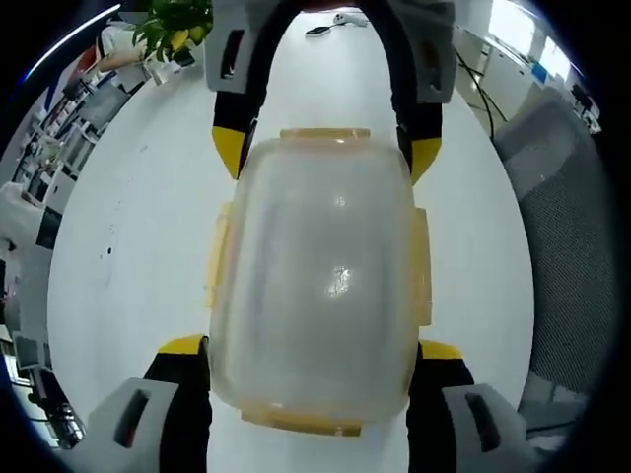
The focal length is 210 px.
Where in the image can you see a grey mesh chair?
(567, 245)

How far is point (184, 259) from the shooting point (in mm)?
192

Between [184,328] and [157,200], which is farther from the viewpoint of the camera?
[157,200]

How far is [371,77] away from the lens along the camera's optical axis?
0.872 ft

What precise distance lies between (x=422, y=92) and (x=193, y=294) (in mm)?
238

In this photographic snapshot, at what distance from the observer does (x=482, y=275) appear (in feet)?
0.504

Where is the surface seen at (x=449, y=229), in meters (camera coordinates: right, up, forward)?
(0.132, 0.014, 0.172)

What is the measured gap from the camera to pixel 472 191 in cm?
18.2

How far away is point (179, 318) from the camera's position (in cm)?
17.2

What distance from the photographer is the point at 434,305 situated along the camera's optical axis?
0.153 metres

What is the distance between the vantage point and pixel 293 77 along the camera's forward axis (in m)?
0.283

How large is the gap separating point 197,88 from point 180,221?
0.383 m

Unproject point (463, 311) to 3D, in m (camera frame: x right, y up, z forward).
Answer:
(0.137, -0.062, 0.147)

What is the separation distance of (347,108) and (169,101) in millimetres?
463

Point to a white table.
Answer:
[128, 236]

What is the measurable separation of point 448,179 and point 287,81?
0.986ft

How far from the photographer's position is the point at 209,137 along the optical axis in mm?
250

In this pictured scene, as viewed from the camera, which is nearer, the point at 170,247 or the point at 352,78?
the point at 170,247

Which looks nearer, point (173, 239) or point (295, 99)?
point (173, 239)

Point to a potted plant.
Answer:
(176, 22)
